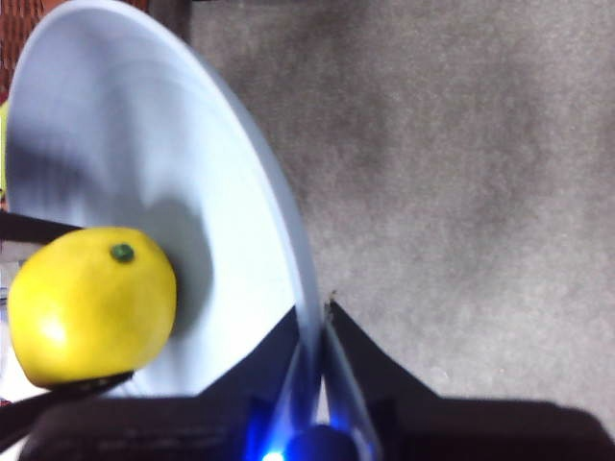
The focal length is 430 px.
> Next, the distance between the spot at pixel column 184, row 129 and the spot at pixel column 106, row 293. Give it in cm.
Somewhere around 7.1 centimetres.
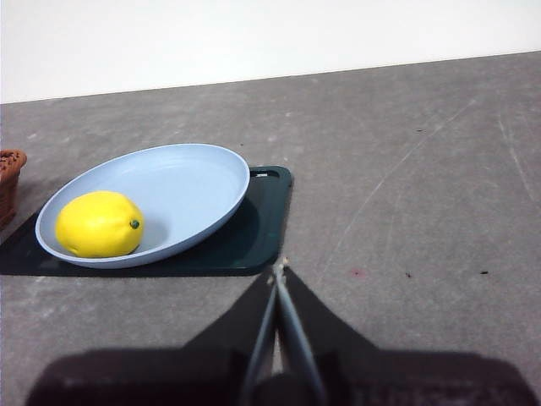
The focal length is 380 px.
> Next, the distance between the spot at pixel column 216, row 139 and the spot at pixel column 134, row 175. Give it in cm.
Somewhere around 13.8 centimetres.
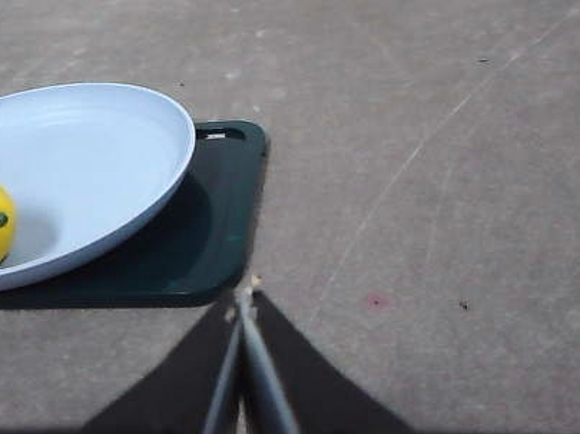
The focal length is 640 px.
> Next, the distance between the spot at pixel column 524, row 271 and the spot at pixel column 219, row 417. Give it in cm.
Somewhere around 24.1 centimetres.
